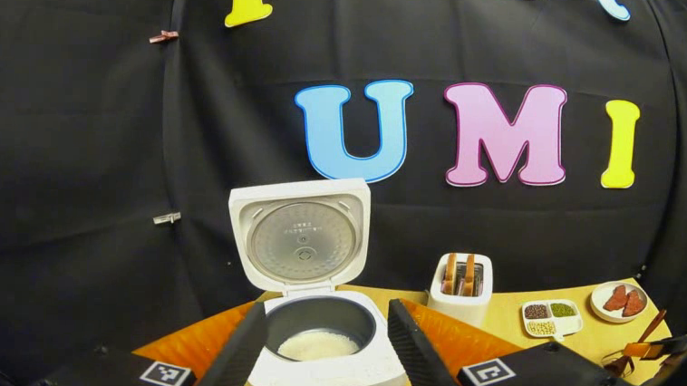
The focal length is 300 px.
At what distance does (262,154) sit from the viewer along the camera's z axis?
0.834m

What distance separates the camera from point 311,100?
0.758 meters

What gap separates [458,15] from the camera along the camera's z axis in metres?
0.604

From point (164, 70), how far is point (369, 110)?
2.513 feet

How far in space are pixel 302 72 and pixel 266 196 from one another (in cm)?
49.2

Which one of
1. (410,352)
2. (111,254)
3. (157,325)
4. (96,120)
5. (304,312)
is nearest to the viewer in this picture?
(410,352)

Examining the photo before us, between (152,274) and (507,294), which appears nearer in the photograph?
(507,294)

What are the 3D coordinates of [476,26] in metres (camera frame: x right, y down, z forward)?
(0.373, -0.498, 0.602)

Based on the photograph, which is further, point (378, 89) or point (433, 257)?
point (433, 257)

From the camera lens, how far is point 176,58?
797mm

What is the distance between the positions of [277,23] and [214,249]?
2.964 ft

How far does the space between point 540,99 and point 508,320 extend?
0.653m

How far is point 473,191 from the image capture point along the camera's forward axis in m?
0.725

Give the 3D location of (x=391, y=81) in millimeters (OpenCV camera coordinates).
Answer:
(129, -329, 700)

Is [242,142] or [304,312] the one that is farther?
[242,142]

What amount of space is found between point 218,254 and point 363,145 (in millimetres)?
682

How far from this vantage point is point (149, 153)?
2.683ft

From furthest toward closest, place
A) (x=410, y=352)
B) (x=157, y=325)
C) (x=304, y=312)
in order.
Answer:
(x=157, y=325) > (x=304, y=312) > (x=410, y=352)

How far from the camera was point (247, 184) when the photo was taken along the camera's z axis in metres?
0.870

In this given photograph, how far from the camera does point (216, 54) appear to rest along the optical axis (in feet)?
2.552

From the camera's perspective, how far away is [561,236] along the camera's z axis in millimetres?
691

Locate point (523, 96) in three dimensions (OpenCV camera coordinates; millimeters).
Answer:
(488, -279, 627)

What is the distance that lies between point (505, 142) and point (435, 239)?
35.8 cm
